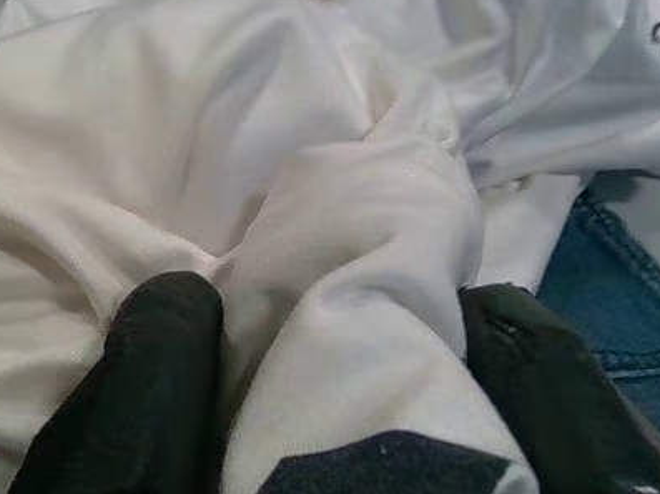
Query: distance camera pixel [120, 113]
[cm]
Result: Approx. 11.3 cm
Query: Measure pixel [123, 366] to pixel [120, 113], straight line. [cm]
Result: Approx. 6.2 cm
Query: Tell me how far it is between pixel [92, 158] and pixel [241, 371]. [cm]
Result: Approx. 5.2 cm
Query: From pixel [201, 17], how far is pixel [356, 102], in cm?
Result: Approx. 3.2 cm
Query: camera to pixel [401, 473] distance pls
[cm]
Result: Approx. 5.7 cm
